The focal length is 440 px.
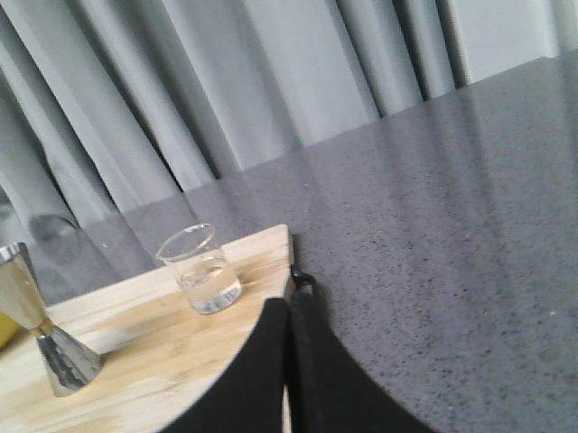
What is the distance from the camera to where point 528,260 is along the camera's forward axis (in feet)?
0.992

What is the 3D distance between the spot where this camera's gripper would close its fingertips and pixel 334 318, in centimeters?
21.3

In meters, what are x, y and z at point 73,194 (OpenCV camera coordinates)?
(-0.391, -0.023, 0.796)

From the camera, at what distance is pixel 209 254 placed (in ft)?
1.132

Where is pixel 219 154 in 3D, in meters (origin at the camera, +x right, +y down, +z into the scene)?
(-0.129, -0.092, 0.773)

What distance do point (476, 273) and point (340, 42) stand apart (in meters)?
0.468

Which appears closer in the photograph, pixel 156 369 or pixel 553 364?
pixel 553 364

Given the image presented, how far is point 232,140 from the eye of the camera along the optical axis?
2.422 feet

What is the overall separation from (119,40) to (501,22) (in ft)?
1.871

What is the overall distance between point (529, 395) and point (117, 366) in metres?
0.282

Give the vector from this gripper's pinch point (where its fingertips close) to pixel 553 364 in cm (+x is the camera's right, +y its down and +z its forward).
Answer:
(13.3, 4.9, 11.1)

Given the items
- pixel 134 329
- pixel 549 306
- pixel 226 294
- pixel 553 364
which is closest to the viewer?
pixel 553 364

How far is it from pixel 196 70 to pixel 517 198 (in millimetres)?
505

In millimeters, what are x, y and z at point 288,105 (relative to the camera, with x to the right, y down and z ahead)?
(-7, -170, 742)

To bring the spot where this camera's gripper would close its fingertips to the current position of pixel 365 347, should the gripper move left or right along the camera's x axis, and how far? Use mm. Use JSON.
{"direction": "right", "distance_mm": 46}

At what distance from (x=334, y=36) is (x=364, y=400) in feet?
2.171

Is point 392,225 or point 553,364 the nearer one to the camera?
point 553,364

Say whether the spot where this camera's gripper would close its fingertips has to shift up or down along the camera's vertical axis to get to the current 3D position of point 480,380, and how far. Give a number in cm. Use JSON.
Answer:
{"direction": "down", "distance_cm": 6.0}

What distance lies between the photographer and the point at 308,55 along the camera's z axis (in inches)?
27.12

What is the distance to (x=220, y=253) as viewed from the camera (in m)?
0.357

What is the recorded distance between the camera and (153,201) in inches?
31.18

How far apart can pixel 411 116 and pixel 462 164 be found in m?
0.227

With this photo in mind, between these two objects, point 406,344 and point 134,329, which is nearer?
point 406,344

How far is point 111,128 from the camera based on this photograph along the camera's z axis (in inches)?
28.71

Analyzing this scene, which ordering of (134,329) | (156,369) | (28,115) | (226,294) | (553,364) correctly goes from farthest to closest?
1. (28,115)
2. (134,329)
3. (226,294)
4. (156,369)
5. (553,364)

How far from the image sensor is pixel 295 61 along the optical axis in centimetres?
69.9

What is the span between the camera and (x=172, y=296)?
413 millimetres
